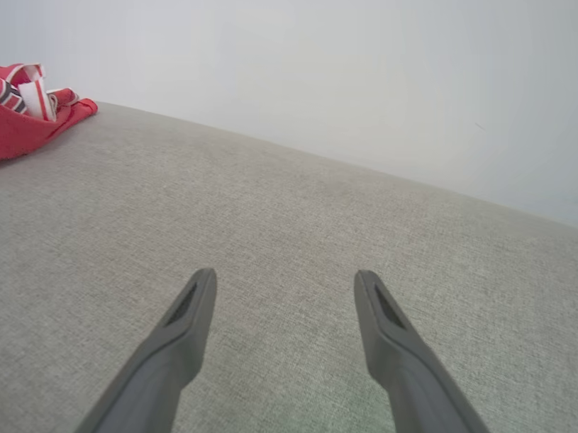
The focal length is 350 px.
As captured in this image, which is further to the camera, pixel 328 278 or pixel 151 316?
pixel 328 278

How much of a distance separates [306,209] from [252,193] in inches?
1.82

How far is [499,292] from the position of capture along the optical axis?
208 mm

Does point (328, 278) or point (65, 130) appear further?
point (65, 130)

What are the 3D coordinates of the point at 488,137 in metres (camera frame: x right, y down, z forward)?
(0.263, -0.104, 0.464)

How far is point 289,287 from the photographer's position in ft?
0.649

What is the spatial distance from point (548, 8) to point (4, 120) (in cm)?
54.4

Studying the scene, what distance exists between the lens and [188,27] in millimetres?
601

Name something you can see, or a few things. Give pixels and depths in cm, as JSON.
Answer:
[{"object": "pale wall", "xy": [325, 49], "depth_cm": 51.1}]

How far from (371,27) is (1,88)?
0.424m

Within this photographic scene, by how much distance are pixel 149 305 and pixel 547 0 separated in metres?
0.488

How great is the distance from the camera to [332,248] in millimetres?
230

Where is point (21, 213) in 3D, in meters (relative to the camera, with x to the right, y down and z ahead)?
(-0.189, -0.002, 0.239)

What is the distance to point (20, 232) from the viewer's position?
22.2cm

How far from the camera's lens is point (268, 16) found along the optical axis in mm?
527

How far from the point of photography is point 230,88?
621mm

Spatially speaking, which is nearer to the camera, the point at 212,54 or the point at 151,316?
the point at 151,316

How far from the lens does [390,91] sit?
0.495 metres
